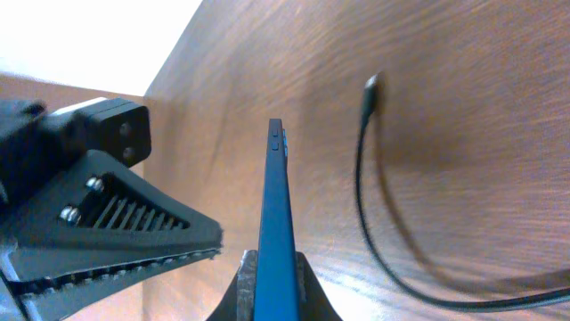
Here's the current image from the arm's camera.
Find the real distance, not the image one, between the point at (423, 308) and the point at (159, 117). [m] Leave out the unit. 0.740
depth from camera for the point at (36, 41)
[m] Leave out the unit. 0.615
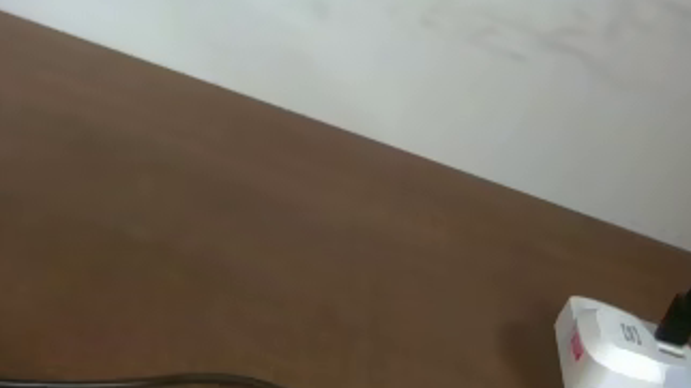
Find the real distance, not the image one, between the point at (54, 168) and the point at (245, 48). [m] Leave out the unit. 0.234
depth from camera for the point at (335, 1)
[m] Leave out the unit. 0.592
